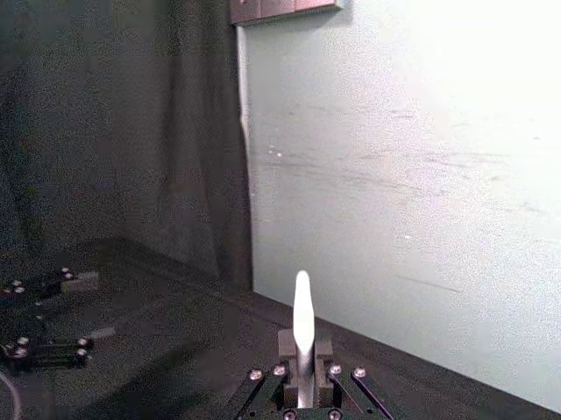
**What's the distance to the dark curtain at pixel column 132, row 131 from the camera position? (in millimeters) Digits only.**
774

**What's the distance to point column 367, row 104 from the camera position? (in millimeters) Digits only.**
691

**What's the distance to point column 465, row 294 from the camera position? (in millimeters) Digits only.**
668

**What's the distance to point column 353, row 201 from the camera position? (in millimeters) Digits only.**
762

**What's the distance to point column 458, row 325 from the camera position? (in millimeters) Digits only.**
692

